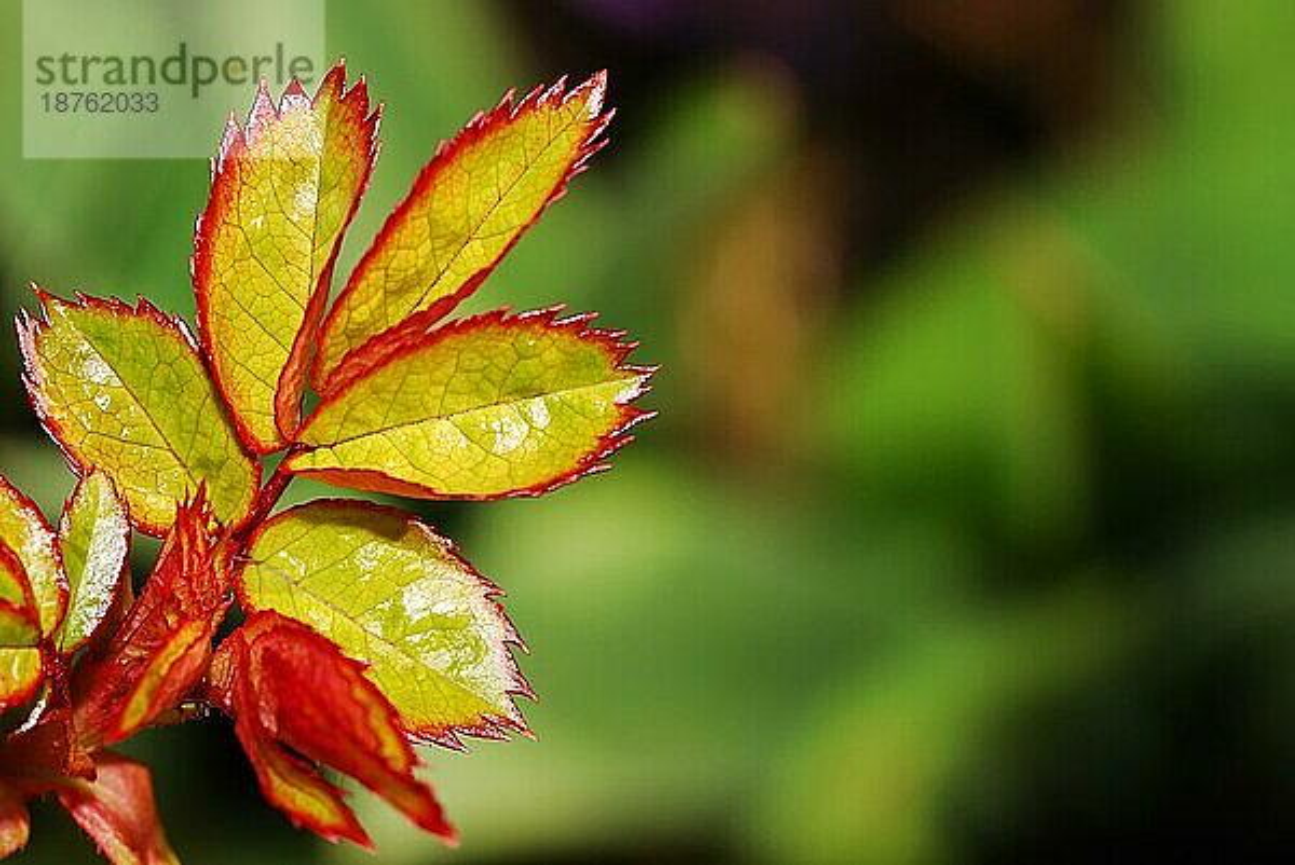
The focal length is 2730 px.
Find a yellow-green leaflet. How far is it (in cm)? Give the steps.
Pixel: (277, 246)
Edges: (247, 441), (337, 65)
Size in the image = √((337 - 247)² + (441 - 65)²) = 387 px
Actual size ≈ 2.2 cm
Distance from the camera = focal length · actual size / size in the image = 2730 · 2.2 / 387 = 15.5 cm
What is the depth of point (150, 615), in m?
0.149
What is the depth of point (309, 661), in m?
0.140
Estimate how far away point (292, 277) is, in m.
0.155
